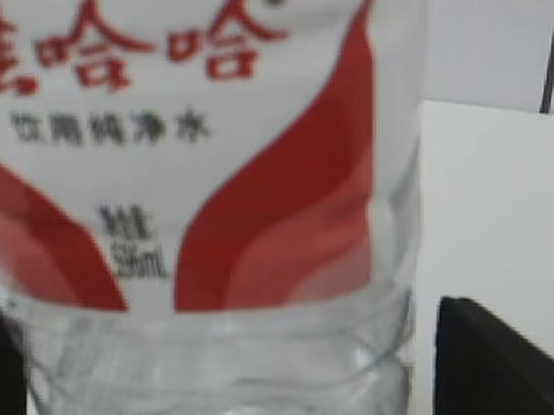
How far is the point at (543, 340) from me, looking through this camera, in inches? 8.4
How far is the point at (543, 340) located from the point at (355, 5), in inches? 7.2
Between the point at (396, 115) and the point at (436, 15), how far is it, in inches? 1.8
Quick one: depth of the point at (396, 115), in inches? 12.8
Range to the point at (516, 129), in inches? 12.4
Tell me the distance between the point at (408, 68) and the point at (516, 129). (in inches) 2.3
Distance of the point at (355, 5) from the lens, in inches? 13.1
